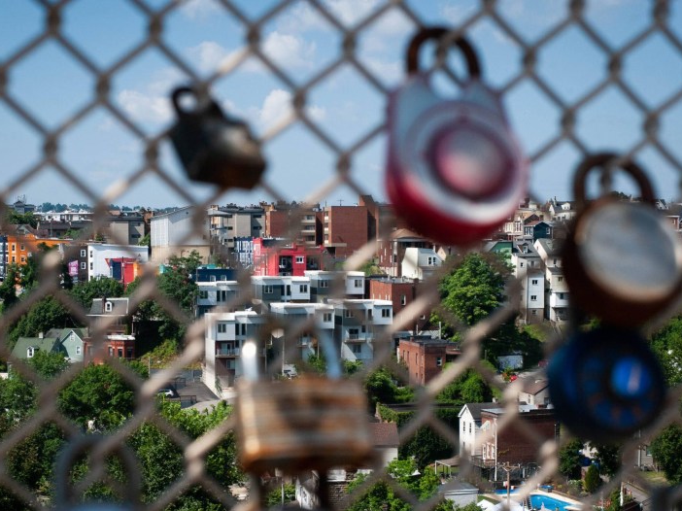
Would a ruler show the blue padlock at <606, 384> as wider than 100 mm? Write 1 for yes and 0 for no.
0

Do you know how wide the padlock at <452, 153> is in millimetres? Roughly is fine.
51

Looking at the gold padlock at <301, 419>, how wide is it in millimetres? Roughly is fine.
50

